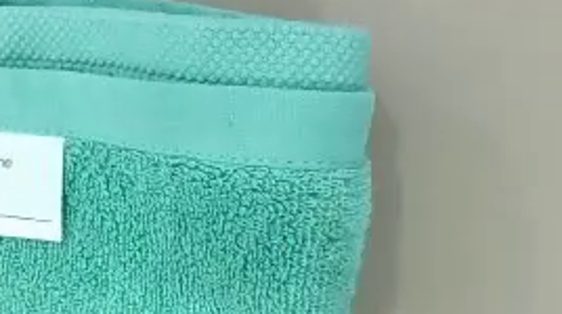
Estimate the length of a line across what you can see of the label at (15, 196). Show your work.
Real size ≈ 3.0 cm
Edges: (14, 238), (18, 136)
Size in the image = √((18 − 14)² + (238 − 136)²) = 102 px
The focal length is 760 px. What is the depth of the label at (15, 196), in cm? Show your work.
Distance = focal length × real size / size in the image = 760 × 3.0 / 102 = 22.4 cm
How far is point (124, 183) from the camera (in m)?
0.206
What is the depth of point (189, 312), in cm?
20.2
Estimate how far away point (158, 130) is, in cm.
20.0
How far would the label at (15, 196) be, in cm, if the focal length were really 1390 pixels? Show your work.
Distance = focal length × real size / size in the image = 1390 × 3.0 / 102 = 40.9 cm
